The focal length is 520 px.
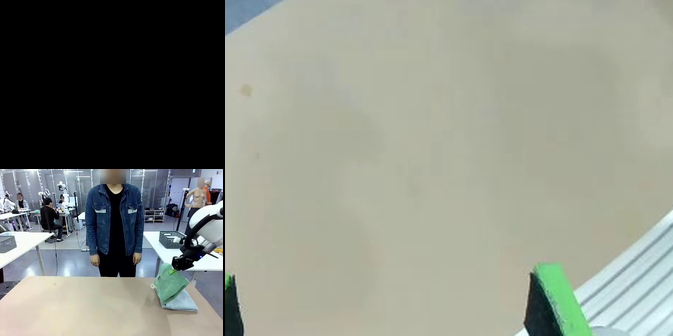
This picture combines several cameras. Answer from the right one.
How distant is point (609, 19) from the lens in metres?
0.77

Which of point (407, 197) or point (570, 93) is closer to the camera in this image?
point (407, 197)

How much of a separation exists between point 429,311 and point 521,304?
4.85 inches

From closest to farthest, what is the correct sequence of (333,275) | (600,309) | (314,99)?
(333,275) → (314,99) → (600,309)

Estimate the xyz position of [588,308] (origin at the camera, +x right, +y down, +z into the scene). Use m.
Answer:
(0.229, 0.227, 0.808)

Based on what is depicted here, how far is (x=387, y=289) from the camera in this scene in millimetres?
668

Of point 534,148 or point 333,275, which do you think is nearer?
point 333,275

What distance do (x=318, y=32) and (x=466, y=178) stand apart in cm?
30.9

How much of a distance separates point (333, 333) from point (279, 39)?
43.6cm

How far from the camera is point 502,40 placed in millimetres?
753

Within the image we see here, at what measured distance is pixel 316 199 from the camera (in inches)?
27.08

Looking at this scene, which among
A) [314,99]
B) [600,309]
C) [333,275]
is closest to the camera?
[333,275]

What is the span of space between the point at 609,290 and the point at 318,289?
1.521 feet

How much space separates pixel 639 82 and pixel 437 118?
314 mm

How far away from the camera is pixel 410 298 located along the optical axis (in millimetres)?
667

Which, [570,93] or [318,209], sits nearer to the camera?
[318,209]

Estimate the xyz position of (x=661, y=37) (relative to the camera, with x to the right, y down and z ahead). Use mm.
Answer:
(343, -202, 770)

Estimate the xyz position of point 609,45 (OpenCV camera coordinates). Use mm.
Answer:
(250, -185, 761)

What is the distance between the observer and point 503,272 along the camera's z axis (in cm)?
68.1

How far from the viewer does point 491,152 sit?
715 mm

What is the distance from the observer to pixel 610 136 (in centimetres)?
73.0

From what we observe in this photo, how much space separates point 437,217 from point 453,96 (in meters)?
0.17

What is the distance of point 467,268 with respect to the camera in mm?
680
